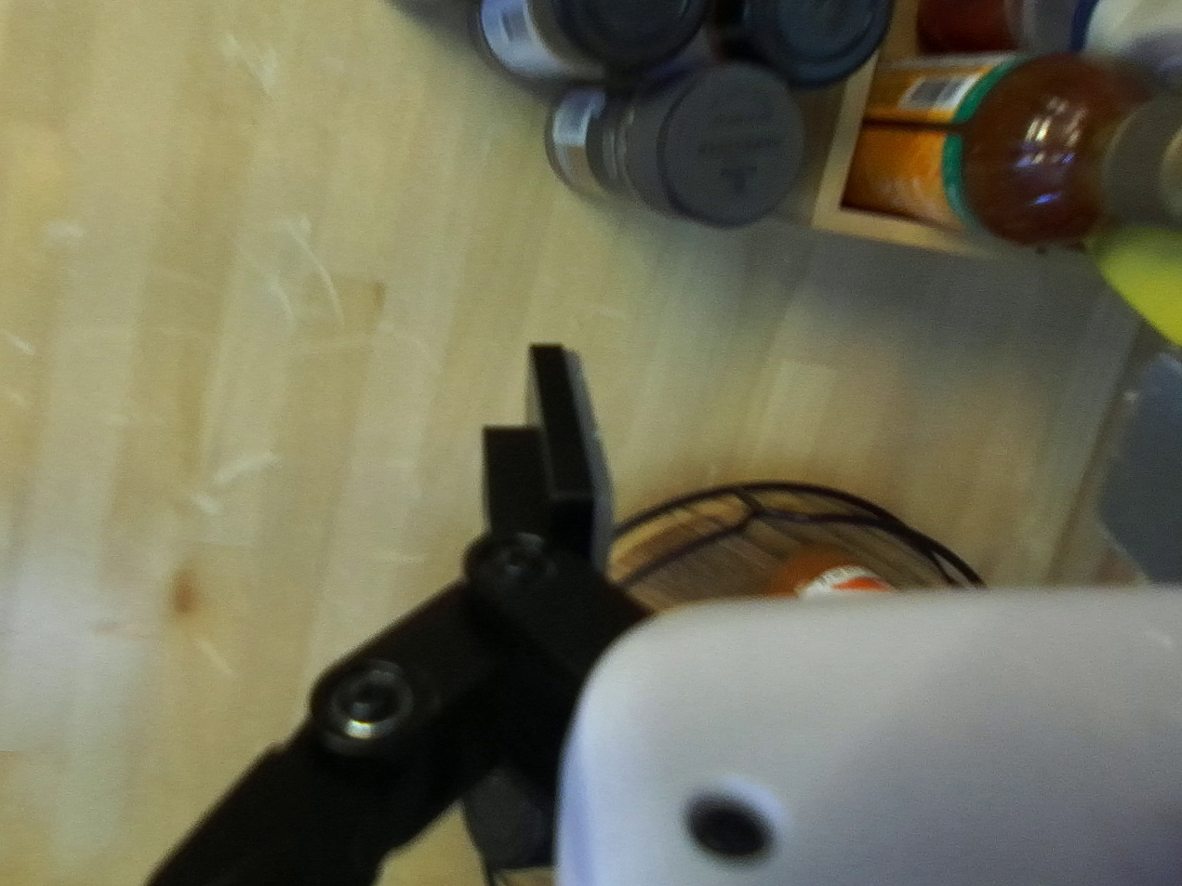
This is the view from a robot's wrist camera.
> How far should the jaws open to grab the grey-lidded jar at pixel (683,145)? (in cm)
Something like 3.7 cm.
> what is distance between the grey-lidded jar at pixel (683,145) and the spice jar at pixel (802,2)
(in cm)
5.0 cm or so.
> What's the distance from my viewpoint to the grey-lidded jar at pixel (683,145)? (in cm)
The grey-lidded jar at pixel (683,145) sits about 25.9 cm away.
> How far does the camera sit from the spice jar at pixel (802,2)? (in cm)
The camera is 26.1 cm from the spice jar at pixel (802,2).
